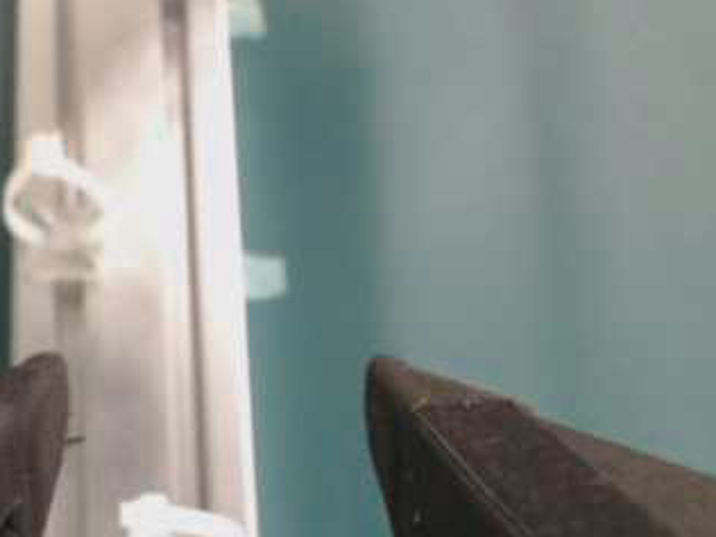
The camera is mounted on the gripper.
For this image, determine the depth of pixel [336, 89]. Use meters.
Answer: 0.434 m.
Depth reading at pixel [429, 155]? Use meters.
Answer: 0.424 m, roughly.
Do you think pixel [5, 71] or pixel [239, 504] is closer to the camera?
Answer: Pixel [239, 504] is nearer.
